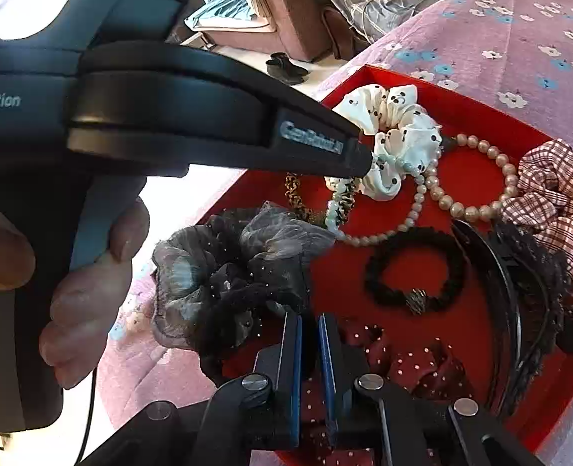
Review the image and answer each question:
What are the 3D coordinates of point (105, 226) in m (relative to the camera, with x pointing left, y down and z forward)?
(0.054, -0.002, 0.080)

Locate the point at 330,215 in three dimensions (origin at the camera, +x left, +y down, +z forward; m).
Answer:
(-0.026, -0.010, 0.182)

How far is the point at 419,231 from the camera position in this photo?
0.17m

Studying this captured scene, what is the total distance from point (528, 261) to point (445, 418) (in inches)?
3.92

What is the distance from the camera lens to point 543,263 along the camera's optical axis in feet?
0.35

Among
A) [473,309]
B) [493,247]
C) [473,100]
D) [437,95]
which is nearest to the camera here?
[493,247]

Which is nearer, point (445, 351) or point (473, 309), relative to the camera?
point (445, 351)

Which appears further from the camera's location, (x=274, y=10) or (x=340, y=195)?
(x=274, y=10)

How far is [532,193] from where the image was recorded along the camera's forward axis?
0.420 feet

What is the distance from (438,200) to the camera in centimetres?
17.6

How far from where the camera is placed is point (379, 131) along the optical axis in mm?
199

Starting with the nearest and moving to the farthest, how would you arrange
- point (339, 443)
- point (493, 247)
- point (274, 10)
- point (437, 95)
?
1. point (339, 443)
2. point (493, 247)
3. point (437, 95)
4. point (274, 10)

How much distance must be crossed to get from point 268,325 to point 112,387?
16.6 cm

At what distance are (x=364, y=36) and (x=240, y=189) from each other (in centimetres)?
153.4

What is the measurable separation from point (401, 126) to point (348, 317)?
0.414 feet

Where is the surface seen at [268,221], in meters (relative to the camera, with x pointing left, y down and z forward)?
(0.010, -0.006, 0.168)

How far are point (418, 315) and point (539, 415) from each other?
94 millimetres

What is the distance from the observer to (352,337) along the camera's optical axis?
138 millimetres

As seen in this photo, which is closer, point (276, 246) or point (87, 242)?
point (87, 242)

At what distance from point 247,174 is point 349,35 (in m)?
1.61

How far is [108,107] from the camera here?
0.130 ft

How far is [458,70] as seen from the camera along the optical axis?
231mm

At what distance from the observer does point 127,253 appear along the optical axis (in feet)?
0.29
